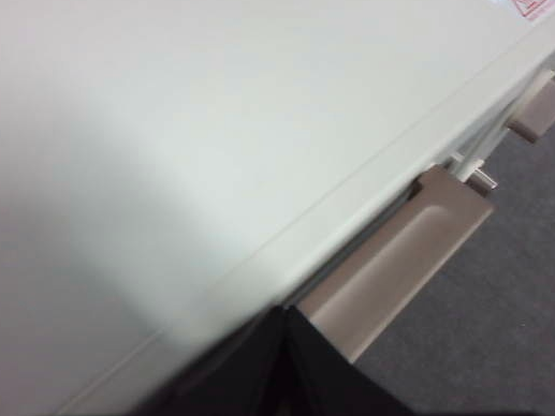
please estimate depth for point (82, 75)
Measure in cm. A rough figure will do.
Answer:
16 cm
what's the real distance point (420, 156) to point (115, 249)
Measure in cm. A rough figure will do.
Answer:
10 cm
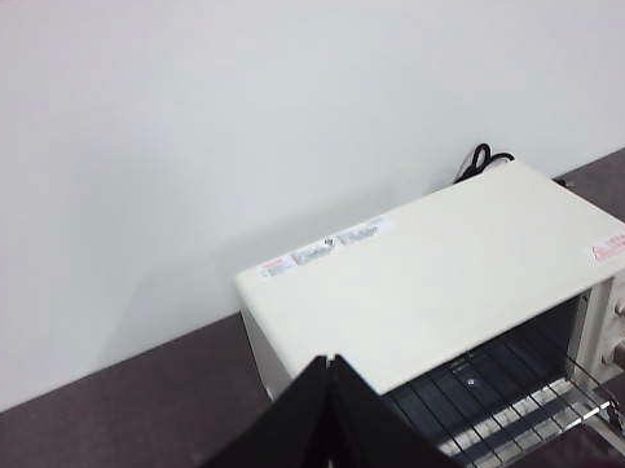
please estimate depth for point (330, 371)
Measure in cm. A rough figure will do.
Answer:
12 cm
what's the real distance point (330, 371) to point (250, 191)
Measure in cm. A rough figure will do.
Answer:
65 cm
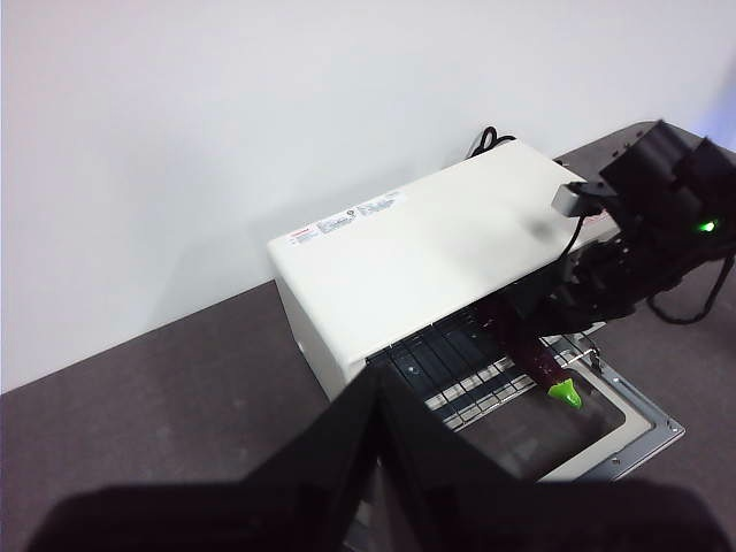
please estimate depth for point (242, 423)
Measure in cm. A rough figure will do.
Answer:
67 cm
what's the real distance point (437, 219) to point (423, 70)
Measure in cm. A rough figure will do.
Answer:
29 cm
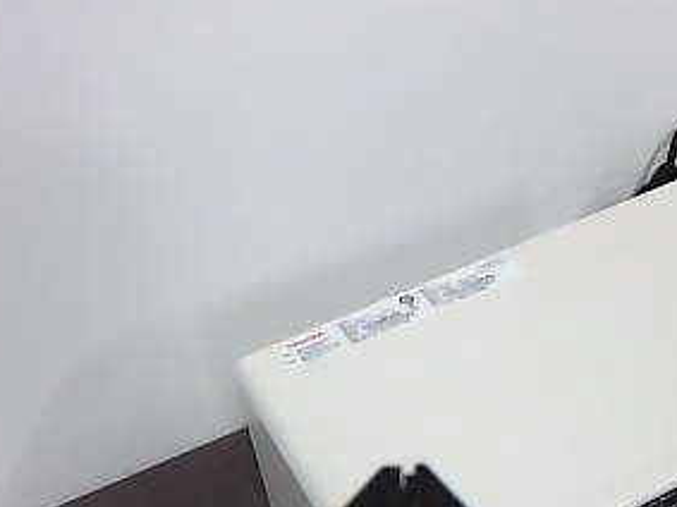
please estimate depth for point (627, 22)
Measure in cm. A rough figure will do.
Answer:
82 cm
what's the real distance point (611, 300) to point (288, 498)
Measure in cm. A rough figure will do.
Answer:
21 cm
